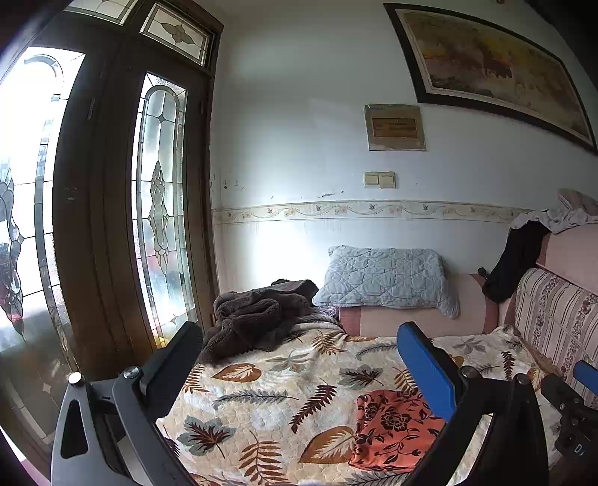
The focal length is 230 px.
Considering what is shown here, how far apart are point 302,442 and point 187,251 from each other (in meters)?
1.145

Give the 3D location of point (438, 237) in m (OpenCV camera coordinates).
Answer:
(0.757, -0.104, 1.071)

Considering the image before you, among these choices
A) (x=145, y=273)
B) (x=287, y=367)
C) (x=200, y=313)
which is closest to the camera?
(x=287, y=367)

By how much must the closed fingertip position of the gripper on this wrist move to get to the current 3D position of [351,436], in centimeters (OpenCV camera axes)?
(12.9, 39.9, 29.1)

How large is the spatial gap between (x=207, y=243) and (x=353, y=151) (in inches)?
40.80

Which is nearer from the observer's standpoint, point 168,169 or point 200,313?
point 168,169

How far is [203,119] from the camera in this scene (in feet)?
3.992

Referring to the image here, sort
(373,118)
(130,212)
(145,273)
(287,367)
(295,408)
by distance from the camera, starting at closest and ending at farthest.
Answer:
(295,408), (287,367), (130,212), (145,273), (373,118)

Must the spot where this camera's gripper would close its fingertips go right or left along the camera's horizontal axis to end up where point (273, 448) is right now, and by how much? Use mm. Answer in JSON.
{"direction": "left", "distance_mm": 57}

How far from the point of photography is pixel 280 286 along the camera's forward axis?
46.47 inches

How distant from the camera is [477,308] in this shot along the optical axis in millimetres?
799

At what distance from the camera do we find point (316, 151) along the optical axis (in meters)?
1.205

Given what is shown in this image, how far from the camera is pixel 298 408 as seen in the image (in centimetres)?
53.3

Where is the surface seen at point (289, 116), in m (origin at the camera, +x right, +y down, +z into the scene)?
(-0.049, -0.853, 1.204)

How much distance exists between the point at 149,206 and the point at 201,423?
987 millimetres

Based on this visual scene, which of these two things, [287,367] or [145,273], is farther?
[145,273]

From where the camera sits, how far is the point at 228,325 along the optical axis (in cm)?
79.0

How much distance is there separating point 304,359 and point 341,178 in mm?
929

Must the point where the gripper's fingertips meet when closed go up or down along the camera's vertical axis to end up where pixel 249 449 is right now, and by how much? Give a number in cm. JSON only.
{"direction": "down", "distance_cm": 41.4}

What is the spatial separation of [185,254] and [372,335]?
108.1cm

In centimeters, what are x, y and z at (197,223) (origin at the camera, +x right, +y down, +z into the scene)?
(-61.1, -20.5, 128.9)

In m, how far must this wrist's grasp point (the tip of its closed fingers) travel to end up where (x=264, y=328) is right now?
0.795

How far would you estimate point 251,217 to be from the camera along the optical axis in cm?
140.4

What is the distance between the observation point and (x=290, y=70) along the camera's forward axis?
1.127 meters

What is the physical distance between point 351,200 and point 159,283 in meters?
1.120

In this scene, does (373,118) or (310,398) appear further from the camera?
(373,118)

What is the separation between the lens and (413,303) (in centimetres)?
84.9
